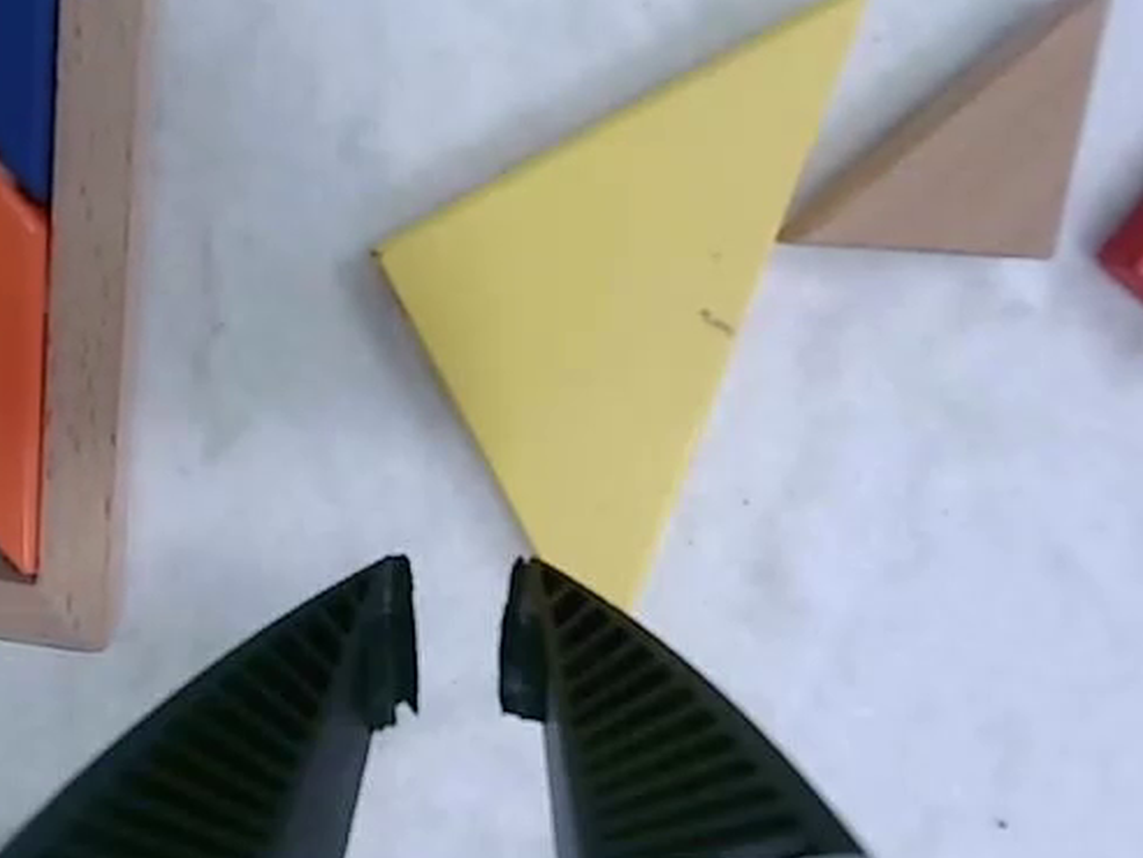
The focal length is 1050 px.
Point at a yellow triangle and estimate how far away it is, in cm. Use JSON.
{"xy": [622, 339], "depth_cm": 13.5}
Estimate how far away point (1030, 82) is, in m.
0.12
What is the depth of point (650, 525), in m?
0.14
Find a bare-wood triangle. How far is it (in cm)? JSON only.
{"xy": [981, 144], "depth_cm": 12.6}
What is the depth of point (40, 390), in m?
0.14
